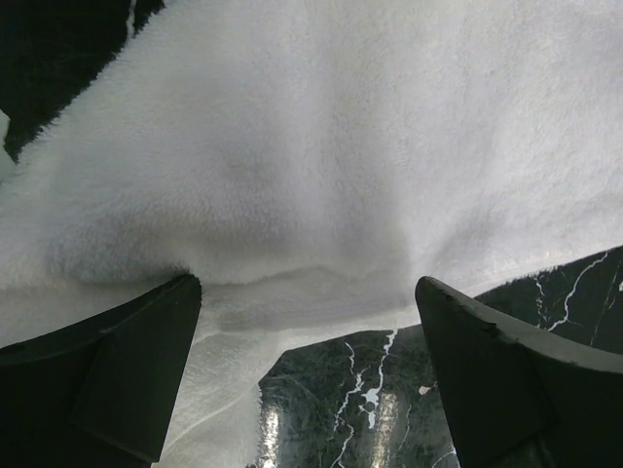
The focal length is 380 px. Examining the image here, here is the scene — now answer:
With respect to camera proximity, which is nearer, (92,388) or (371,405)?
(92,388)

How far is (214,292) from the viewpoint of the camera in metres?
0.16

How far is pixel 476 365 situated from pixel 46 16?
6.55 inches

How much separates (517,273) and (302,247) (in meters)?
0.12

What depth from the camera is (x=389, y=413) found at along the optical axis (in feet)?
0.68

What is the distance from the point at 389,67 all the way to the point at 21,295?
168mm

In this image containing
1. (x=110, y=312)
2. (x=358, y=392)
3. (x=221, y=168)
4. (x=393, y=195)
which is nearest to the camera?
(x=110, y=312)

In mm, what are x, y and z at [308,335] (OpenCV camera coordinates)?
(-2, 46, 178)

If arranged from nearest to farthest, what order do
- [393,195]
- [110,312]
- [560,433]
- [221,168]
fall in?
[560,433], [110,312], [221,168], [393,195]

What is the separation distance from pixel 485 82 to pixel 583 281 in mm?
132

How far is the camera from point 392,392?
20.3 centimetres

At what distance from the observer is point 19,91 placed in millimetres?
124

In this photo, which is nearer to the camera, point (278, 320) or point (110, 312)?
point (110, 312)

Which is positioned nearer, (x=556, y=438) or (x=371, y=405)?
(x=556, y=438)

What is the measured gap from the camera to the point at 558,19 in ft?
0.54

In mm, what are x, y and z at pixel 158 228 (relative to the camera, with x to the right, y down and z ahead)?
(-59, -3, 144)

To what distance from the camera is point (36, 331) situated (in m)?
0.15

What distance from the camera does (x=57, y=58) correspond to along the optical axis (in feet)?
0.41

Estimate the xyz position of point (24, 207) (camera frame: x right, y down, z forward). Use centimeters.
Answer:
(-10.3, -1.1, 13.4)

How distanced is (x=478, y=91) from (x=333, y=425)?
178 mm

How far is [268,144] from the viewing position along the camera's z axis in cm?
14.9

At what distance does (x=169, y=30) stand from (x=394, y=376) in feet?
0.61

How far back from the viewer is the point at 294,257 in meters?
0.16
